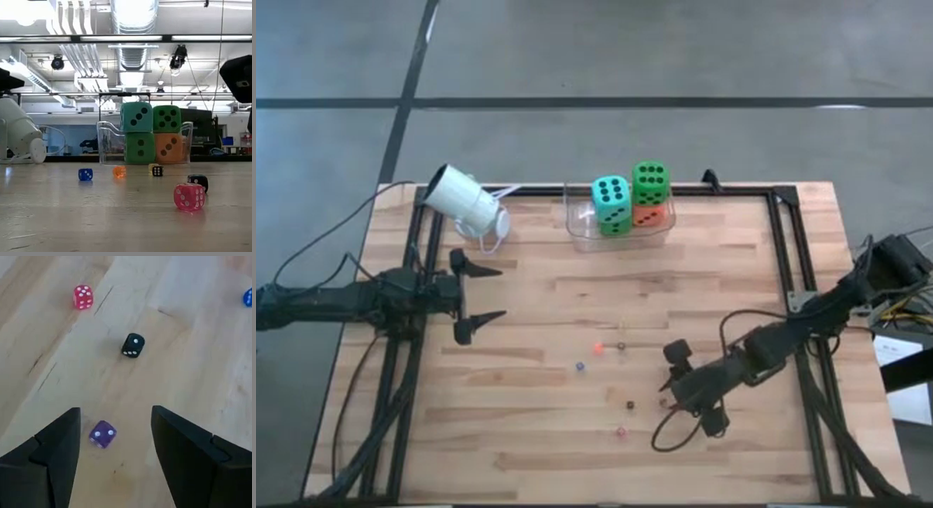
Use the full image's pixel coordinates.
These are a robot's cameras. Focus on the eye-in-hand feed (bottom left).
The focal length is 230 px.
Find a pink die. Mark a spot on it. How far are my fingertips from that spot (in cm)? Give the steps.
Where the fingertips would meet: at (120, 420), depth: about 10.9 cm
Pink die: at (82, 297), depth: about 17.7 cm
Forward = object depth - fingertip depth = 17.7 - 10.9 = 6.8 cm
Right of the fingertips: about -2.3 cm
Down from the fingertips: about -8.4 cm
Straight-line distance = sqrt(forward^2 + right^2 + down^2) = sqrt(6.8^2 + (-2.3)^2 + (-8.4)^2) = 11.0 cm
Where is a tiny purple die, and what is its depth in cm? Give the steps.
Location: (101, 433)
Opposite edges: (95, 444), (110, 424)
Size in the image = sqrt((110 - 95)^2 + (444 - 424)^2) = 25 px
Physical size: about 1.5 cm
Distance = focal length * physical size / size in the image = 230 * 1.5 / 25 = 13.8 cm
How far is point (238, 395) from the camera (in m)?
0.179
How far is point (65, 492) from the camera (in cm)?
7.8
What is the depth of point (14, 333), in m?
0.171
